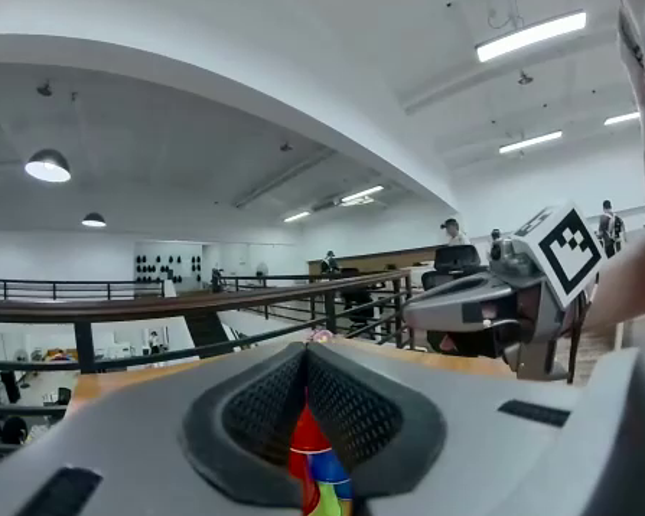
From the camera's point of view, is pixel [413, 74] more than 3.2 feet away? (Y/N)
Y
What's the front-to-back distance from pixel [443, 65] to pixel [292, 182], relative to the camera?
approximately 10.0 feet
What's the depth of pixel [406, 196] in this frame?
approximately 18.6 feet
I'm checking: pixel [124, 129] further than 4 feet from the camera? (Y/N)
Y
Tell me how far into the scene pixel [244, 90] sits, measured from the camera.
approximately 3.3 feet
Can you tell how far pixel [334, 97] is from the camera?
approximately 5.2 feet
